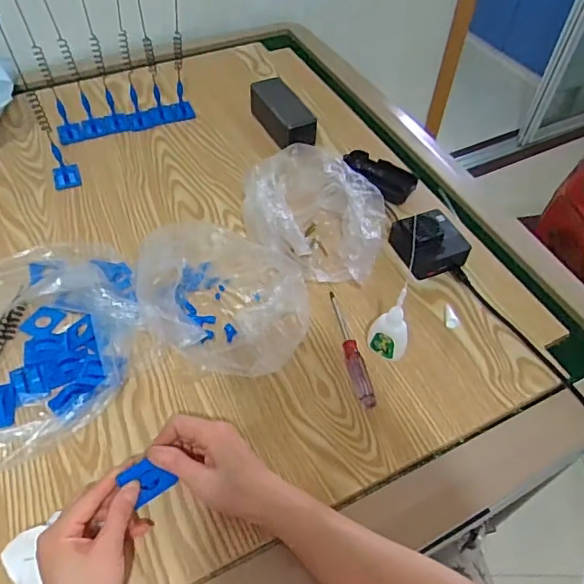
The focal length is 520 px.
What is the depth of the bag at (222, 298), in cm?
57.1
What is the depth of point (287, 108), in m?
0.763
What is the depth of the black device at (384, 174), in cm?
73.8
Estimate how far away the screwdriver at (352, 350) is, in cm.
56.7
